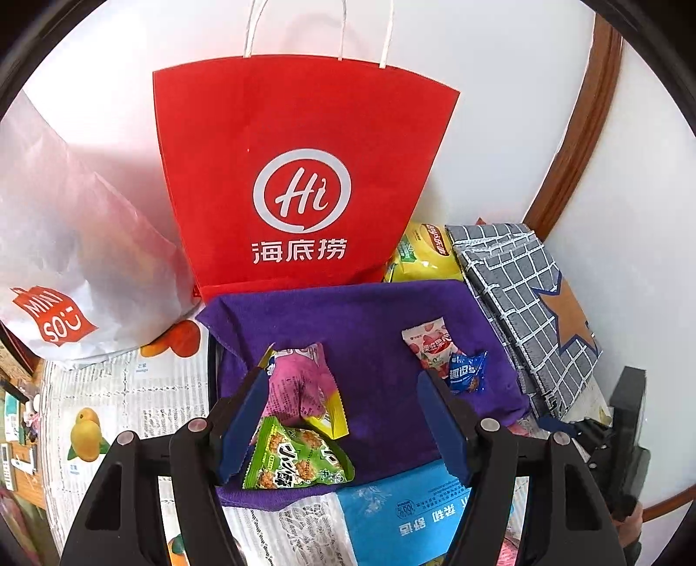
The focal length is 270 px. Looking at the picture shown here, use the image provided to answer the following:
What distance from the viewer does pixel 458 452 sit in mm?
68

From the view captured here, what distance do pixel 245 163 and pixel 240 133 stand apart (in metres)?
0.027

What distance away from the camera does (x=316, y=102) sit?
14.7cm

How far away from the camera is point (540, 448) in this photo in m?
0.061

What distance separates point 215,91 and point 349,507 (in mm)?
301

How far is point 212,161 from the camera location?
161 mm

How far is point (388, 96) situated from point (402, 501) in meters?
0.301

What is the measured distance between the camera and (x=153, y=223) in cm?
27.9

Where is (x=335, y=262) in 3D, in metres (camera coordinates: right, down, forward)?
(-0.008, -0.043, 0.286)

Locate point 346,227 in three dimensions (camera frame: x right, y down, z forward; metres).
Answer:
(0.003, -0.073, 0.252)

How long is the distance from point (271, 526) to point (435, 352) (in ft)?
0.838

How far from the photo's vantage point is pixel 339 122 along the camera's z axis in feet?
0.542

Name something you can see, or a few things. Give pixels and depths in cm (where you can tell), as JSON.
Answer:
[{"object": "yellow chip bag", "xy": [424, 257], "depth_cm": 36.5}, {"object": "purple cloth", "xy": [374, 331], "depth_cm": 31.8}, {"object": "red paper bag", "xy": [300, 183], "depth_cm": 20.2}, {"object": "green snack packet", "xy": [296, 457], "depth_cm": 17.4}, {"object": "white plastic bag", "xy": [65, 261]}, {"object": "small blue packet", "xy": [468, 372], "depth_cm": 27.1}]

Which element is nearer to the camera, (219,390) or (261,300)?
(219,390)

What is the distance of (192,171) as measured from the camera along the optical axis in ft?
0.525

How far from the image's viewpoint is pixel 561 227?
0.467 metres

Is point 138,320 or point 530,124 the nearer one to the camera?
point 138,320

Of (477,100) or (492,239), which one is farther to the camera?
(492,239)
